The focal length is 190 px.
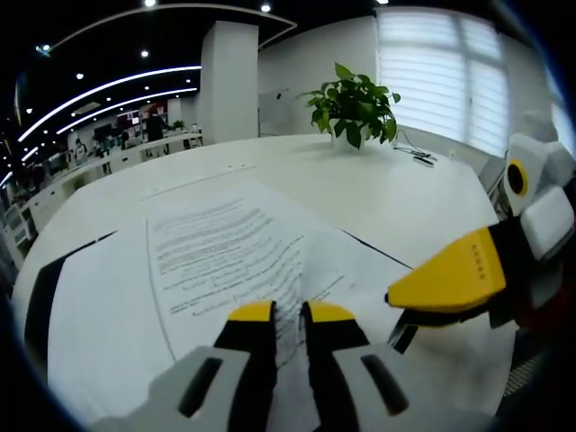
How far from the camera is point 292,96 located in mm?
2667

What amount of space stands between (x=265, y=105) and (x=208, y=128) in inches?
51.31

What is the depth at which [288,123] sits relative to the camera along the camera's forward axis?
2930 mm

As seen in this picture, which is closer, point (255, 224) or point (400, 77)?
point (255, 224)

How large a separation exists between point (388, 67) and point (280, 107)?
1.943 meters

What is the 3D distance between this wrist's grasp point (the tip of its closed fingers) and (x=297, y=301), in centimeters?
0.5

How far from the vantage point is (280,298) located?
12.3 centimetres

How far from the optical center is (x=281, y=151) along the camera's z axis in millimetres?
638

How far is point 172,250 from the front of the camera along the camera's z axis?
0.163 meters

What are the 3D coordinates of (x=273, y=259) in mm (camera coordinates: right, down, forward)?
(-14, 37, 158)

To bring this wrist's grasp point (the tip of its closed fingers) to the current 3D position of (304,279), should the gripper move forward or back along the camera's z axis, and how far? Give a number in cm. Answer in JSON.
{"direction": "forward", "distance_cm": 2.3}

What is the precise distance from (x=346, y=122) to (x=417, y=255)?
57.1 centimetres

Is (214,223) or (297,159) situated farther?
(297,159)

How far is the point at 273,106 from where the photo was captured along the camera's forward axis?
301.2cm

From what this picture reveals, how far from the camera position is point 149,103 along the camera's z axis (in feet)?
14.356

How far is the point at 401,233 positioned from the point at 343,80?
63.8cm

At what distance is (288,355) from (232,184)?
12.31 inches

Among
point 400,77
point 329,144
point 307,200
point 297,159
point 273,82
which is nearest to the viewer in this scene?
point 307,200

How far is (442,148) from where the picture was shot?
148.3 centimetres

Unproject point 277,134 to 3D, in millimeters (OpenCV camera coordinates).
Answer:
(-226, -1469, 3203)

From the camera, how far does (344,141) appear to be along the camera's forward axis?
2.142 ft

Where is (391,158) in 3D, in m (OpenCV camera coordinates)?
(0.399, -0.223, 0.642)

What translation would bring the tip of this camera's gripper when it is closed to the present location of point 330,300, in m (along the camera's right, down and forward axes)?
(0.025, 0.000, 0.005)

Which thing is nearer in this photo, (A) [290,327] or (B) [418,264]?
(A) [290,327]

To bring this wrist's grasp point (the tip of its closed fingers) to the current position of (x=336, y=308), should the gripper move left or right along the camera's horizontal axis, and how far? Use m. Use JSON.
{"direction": "right", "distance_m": 0.023}

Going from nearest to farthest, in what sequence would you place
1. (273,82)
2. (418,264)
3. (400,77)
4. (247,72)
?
1. (418,264)
2. (400,77)
3. (247,72)
4. (273,82)

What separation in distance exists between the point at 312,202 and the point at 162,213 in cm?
22.4
